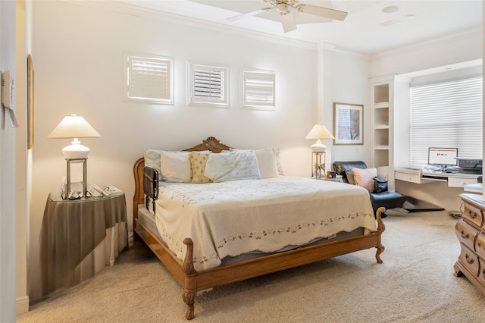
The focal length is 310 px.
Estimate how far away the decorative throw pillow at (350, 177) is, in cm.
512.9
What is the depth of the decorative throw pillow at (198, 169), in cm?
368.9
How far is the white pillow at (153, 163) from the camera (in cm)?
364.1
